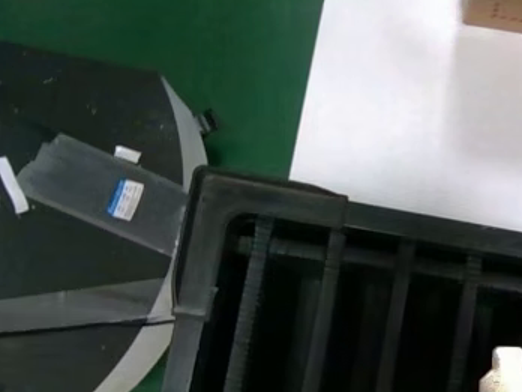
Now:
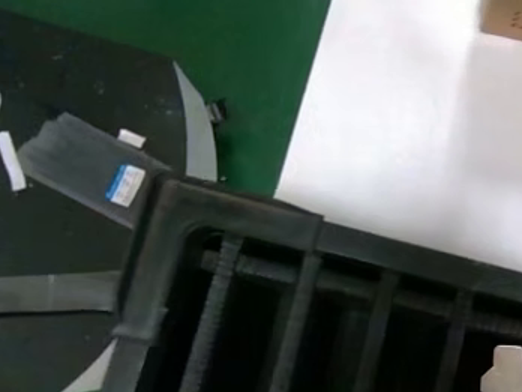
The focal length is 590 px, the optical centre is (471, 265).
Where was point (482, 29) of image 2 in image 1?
[465, 21]
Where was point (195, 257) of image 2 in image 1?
[234, 242]
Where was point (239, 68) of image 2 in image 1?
[222, 78]
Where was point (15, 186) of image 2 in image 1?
[18, 210]
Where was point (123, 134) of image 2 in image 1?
[119, 150]
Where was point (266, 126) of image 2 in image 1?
[253, 133]
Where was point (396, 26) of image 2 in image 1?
[386, 25]
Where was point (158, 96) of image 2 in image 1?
[149, 111]
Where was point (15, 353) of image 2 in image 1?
[33, 370]
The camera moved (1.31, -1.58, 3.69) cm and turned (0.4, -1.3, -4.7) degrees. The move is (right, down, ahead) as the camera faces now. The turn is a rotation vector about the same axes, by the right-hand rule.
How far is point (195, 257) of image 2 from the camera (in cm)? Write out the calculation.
In image 1: (234, 242)
Lens distortion: small
With the camera's turn undone = (234, 242) rotated by (-0.4, 1.3, 4.7) degrees = (252, 228)
Shift in x = 252 - 195 = 57 px
Pixels from centre = 252 - 471 = -219 px
Depth = (focal length · move right - pixels from centre · move ahead) / shift = (590 · 1.31 - (-219) · 3.69) / 57 = (772.9 - (-808.11)) / 57 = 1581.01 / 57 = 27.7 cm
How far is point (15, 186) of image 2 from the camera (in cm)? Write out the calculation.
In image 1: (18, 210)
Lens distortion: too large to triangulate
Estimated depth ≈ 77.7 cm
